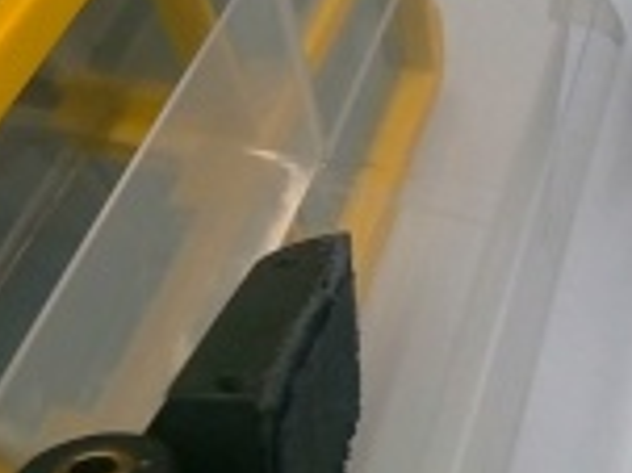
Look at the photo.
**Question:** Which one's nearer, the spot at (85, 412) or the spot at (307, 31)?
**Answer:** the spot at (85, 412)

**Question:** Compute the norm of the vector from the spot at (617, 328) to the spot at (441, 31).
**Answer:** approx. 18.3cm

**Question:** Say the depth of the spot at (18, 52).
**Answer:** approx. 17.5cm

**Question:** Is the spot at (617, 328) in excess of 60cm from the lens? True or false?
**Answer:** false

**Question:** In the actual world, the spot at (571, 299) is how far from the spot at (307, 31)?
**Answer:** approx. 18.9cm

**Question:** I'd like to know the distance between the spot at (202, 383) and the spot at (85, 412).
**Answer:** approx. 11.0cm

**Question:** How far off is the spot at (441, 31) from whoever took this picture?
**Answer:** approx. 21.4cm

